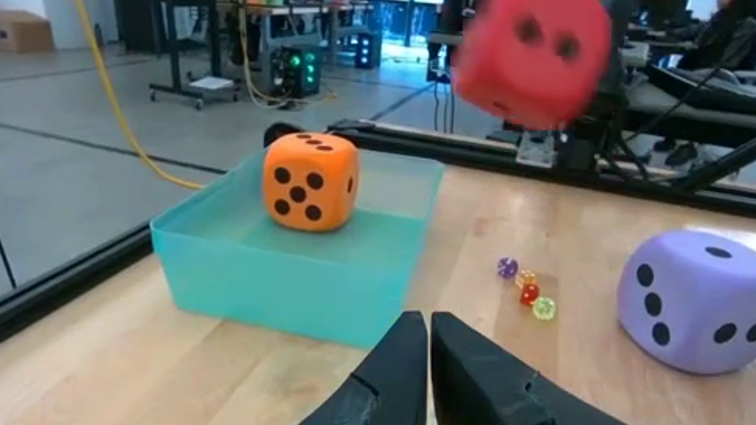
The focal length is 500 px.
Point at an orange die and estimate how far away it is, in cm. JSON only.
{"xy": [311, 158], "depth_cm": 46.3}
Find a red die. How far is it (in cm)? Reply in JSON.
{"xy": [536, 47], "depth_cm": 31.3}
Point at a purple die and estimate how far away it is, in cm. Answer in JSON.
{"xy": [702, 289], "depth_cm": 32.4}
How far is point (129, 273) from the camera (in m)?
0.407
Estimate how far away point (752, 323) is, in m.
0.329
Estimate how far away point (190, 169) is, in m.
2.929
